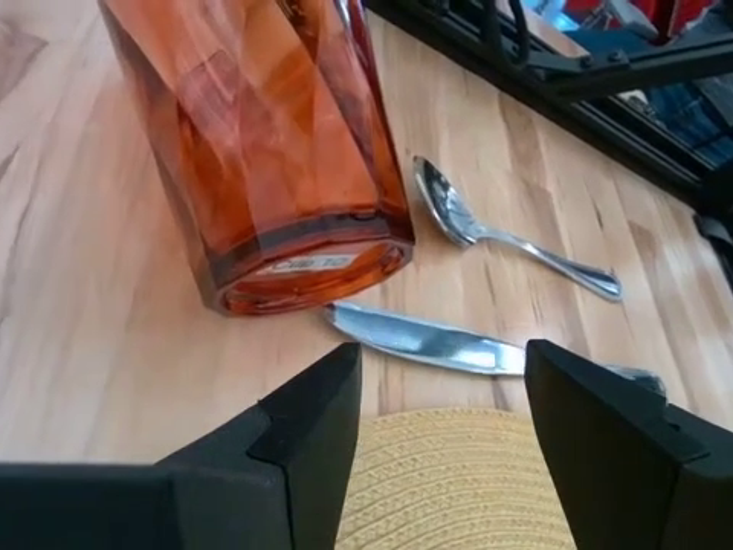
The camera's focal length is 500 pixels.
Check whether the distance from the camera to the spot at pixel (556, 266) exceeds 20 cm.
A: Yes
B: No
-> A
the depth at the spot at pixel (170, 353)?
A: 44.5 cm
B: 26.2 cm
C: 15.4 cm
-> C
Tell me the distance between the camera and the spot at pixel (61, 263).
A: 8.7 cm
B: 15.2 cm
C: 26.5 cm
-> B
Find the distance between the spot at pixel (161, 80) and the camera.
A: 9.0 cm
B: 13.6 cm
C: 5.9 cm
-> B
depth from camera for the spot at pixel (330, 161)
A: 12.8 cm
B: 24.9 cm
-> A
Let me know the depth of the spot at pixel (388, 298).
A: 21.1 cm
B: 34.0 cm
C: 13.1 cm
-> A
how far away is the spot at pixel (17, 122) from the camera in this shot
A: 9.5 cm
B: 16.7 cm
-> B
